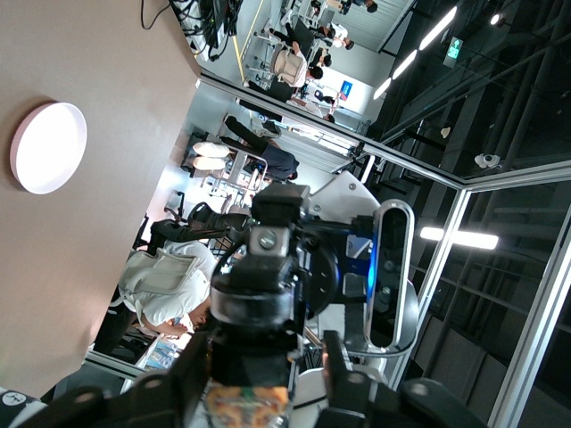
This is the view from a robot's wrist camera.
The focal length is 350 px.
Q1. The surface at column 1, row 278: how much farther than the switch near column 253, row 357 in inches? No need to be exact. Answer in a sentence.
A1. The surface at column 1, row 278 is 21 in farther back.

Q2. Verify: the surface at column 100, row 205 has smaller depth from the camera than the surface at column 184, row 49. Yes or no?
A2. yes

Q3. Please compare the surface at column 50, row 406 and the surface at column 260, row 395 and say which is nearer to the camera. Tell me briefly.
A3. The surface at column 50, row 406, it seems.

